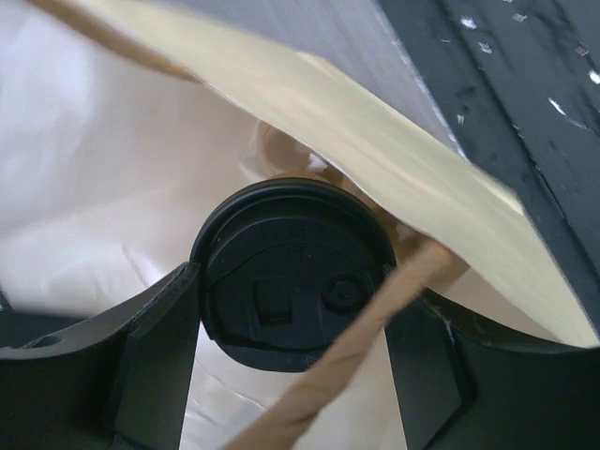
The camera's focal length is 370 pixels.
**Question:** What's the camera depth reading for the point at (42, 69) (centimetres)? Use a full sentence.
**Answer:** The camera is separated from the point at (42, 69) by 37.1 centimetres.

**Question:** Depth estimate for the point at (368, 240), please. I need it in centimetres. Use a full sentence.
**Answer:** The image puts the point at (368, 240) at a depth of 14.0 centimetres.

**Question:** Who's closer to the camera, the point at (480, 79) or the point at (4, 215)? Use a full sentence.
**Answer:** In this photo, of the point at (480, 79) and the point at (4, 215), the one closer to the camera is the point at (480, 79).

